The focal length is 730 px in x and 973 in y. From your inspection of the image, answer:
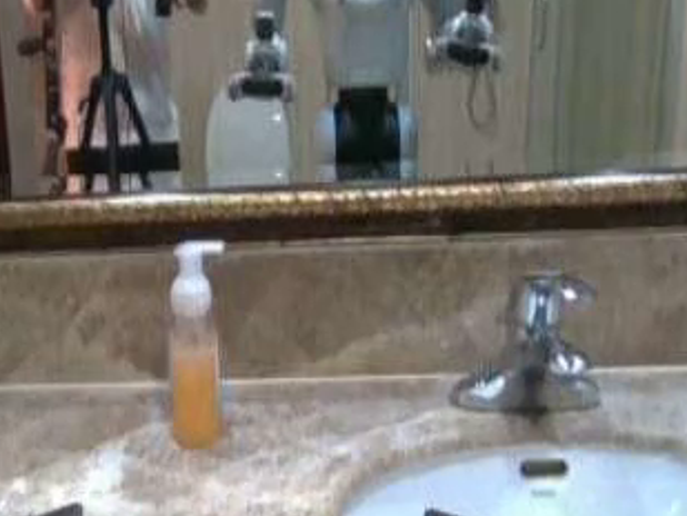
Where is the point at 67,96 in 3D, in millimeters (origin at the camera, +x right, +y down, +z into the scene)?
(-733, -325, 1832)

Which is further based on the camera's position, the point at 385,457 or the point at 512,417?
the point at 512,417

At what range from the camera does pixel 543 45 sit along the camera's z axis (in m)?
3.29

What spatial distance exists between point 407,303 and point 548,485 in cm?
21.0

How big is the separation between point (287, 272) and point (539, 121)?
8.775ft

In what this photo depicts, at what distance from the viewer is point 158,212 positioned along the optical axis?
80.8 centimetres

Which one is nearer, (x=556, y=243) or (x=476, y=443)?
(x=476, y=443)

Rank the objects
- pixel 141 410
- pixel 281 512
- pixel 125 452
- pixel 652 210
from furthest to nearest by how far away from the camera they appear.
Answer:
1. pixel 652 210
2. pixel 141 410
3. pixel 125 452
4. pixel 281 512

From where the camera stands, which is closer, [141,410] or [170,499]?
[170,499]

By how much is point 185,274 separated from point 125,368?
0.17 m

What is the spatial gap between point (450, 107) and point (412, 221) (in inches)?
100.25

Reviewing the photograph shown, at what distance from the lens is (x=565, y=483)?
798 millimetres

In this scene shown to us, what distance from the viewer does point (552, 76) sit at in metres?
3.30

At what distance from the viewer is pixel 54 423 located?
0.77 m

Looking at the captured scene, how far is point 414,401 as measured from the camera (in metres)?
0.83

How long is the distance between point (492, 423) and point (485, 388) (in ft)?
0.10

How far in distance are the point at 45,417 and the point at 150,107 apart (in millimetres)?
1208

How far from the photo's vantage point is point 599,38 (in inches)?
120.64

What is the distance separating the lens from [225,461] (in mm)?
713

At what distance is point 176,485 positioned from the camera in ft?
2.21

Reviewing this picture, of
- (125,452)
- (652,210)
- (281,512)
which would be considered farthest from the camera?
(652,210)

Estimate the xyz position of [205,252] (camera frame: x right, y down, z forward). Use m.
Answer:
(-0.144, -0.005, 0.732)

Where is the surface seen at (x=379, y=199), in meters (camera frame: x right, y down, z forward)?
(0.036, -0.050, 0.832)
